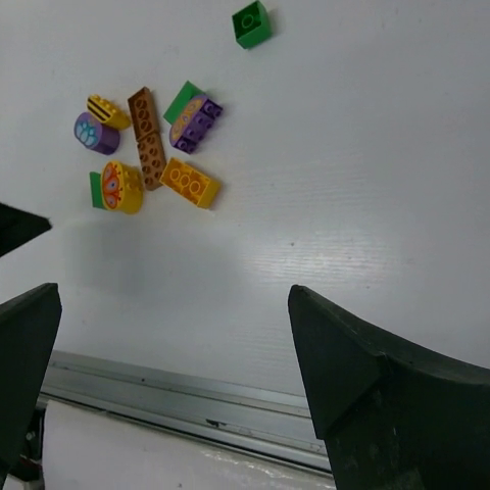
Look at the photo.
**Question:** If the yellow lego at x=190, y=183 were pushed sideways until it fit snugly against the green brick at x=94, y=178, which way would it travel in the photo, left or right?
**Answer:** Left.

**Question:** Which way should I slide the picture under the crop box to centre the yellow-orange lego at x=121, y=179, right or left?
**Answer:** Right.

**Question:** Which way would a fan aimed from the yellow-orange lego at x=121, y=179 at the green lego at x=251, y=20 push the air, right or left as seen by the camera?
**Answer:** Right.

**Question:** In normalised coordinates running from -1 at the left edge to +1 at the right edge, is the green brick at x=94, y=178's horizontal coordinate positive or negative?
**Answer:** Negative.

